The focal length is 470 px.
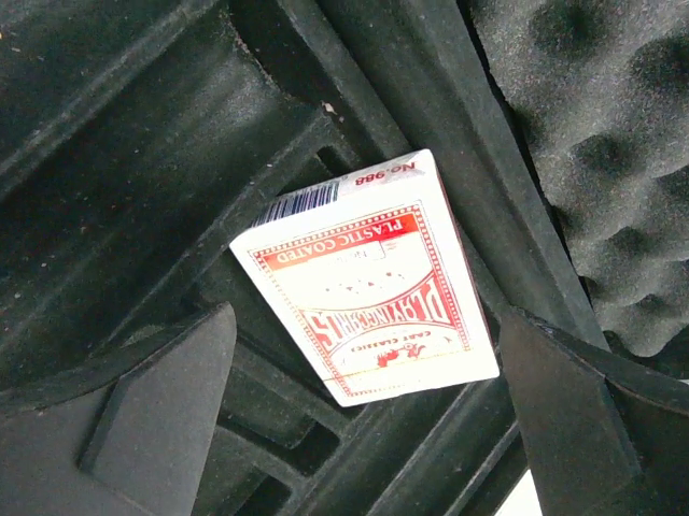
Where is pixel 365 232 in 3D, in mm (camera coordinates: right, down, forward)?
(6, -7, 135)

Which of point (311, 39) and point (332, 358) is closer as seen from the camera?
point (311, 39)

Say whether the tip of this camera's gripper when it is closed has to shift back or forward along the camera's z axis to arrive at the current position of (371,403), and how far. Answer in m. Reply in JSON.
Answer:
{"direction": "forward", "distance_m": 0.046}

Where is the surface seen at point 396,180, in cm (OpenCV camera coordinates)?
(1.4, -2.1, 12.7)

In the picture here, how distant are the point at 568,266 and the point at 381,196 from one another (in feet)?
0.29

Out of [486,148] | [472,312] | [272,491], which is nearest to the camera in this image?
[486,148]

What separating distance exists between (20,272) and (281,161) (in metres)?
0.07

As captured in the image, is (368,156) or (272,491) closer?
(368,156)

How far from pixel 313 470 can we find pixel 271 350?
0.193 feet

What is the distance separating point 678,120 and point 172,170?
15.3 cm

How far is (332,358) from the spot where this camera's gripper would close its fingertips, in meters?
0.03

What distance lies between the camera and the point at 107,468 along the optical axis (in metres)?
0.08

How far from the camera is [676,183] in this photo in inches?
6.41

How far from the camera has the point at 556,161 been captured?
0.16m

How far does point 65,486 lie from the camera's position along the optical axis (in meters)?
0.07

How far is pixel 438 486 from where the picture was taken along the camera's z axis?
24.1 cm

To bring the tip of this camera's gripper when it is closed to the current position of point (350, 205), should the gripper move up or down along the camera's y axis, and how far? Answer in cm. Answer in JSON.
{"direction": "up", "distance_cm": 3.3}

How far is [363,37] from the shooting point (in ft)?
0.37

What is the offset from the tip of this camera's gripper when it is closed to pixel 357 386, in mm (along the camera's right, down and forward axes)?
(-2, 32, 31)

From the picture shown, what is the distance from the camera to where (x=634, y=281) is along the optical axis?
0.636 feet

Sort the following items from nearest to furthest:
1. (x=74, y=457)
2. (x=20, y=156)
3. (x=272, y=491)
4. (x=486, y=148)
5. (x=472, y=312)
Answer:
(x=74, y=457)
(x=20, y=156)
(x=486, y=148)
(x=472, y=312)
(x=272, y=491)

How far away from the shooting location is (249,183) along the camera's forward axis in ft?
0.45

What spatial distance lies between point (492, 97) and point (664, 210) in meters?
0.10

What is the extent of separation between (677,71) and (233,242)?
14.2cm

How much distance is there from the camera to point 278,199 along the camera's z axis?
0.483 feet

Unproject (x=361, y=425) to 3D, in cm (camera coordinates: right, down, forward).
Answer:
(0.7, 7.0, 19.5)

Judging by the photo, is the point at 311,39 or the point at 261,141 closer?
the point at 311,39
